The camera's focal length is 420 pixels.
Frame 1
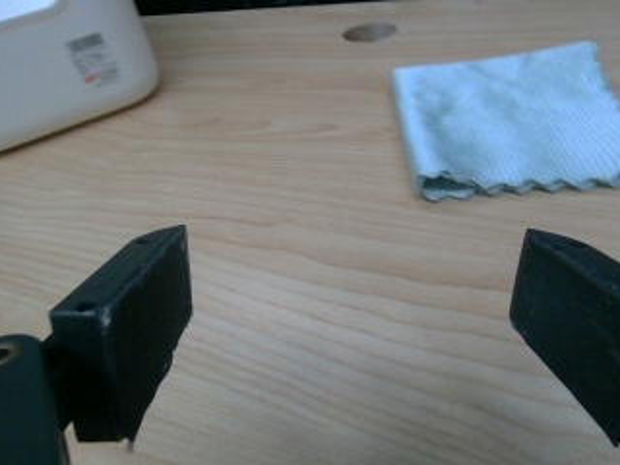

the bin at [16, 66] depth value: 28.8 centimetres
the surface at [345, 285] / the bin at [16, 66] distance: 28.1 centimetres
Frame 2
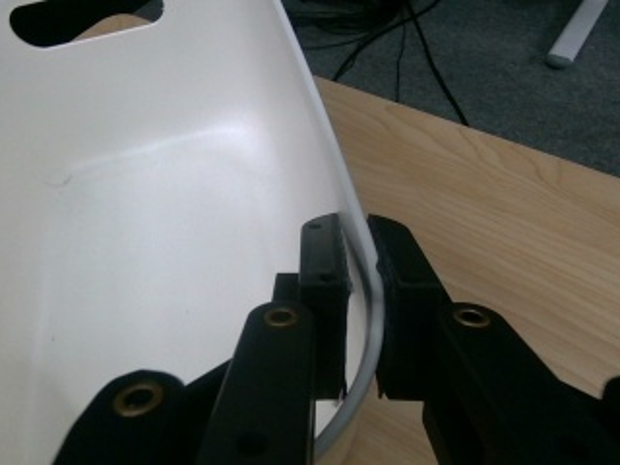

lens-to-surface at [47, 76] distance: 25.2 centimetres
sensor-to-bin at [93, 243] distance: 26.1 centimetres
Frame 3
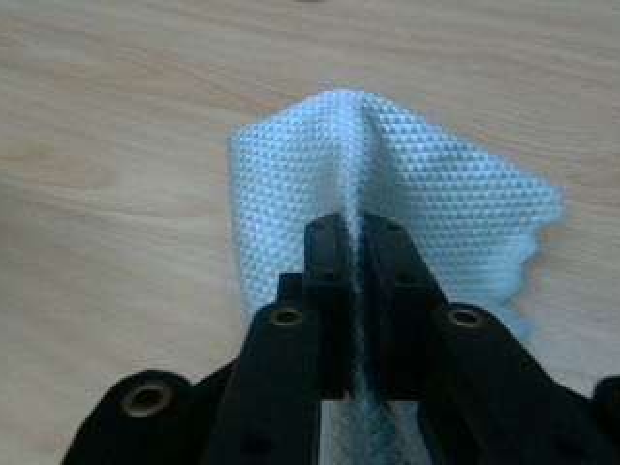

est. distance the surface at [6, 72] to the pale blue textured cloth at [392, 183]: 22.8 centimetres
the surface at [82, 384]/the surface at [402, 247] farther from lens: the surface at [82, 384]
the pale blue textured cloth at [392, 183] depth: 12.5 centimetres
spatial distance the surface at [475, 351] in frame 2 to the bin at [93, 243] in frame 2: 25.4 centimetres
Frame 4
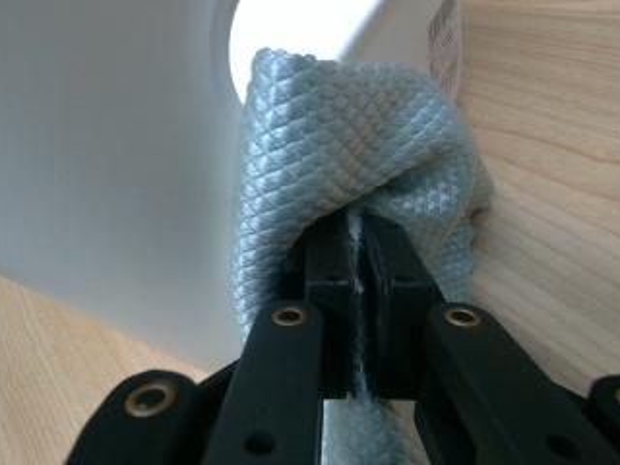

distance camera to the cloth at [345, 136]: 8.8 centimetres
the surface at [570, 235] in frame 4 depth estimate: 14.3 centimetres
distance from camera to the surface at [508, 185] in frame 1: 19.9 centimetres
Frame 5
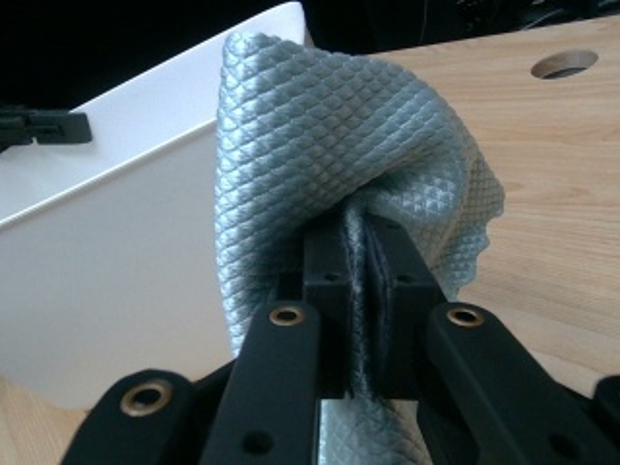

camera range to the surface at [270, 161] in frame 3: 13.2 centimetres
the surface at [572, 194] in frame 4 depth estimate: 15.0 centimetres
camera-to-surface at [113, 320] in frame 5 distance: 22.5 centimetres
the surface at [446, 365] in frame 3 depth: 6.4 centimetres
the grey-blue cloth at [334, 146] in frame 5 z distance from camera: 9.4 centimetres
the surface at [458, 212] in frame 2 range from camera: 26.1 centimetres
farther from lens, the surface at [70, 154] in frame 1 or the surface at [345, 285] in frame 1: the surface at [70, 154] in frame 1
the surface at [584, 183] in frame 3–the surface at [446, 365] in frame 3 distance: 13.0 centimetres
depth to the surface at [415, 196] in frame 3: 13.0 centimetres
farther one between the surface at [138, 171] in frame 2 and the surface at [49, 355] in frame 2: the surface at [138, 171] in frame 2
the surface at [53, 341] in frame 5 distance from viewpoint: 23.0 centimetres
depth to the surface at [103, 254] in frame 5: 19.8 centimetres
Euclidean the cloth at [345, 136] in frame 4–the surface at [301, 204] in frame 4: 1.7 centimetres
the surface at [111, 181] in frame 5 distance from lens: 17.8 centimetres
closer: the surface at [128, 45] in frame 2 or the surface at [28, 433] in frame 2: the surface at [28, 433] in frame 2
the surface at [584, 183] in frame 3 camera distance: 15.8 centimetres
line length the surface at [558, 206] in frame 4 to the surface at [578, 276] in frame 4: 2.8 centimetres
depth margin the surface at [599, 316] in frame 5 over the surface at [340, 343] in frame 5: 11.2 centimetres
